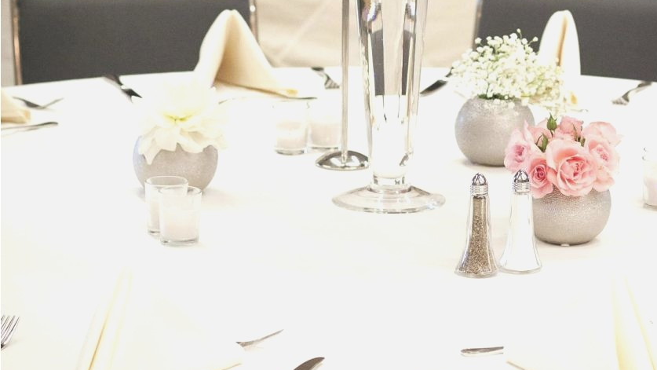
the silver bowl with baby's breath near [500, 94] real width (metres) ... 0.148
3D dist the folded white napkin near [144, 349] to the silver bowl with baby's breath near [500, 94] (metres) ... 0.761
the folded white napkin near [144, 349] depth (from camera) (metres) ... 1.819
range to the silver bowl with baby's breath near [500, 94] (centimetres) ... 244.2
